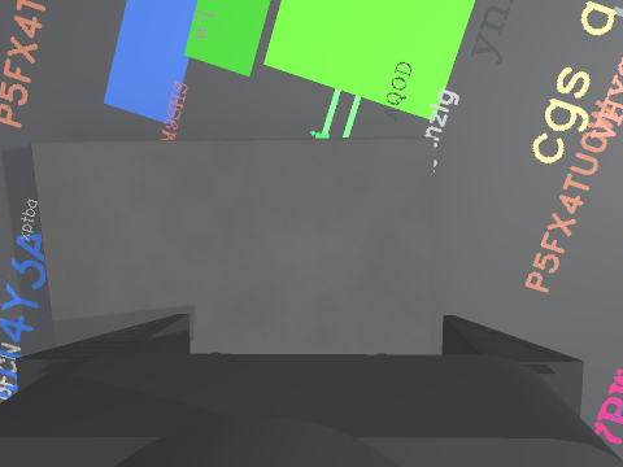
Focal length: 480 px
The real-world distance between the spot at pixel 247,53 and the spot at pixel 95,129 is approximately 87 mm.
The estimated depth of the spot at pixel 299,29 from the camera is 240 mm.
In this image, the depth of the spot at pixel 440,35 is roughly 236 mm.
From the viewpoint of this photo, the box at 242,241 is 238 mm away.
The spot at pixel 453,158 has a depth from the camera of 245 mm.
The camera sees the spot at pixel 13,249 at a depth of 270 mm.
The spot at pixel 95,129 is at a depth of 256 mm.
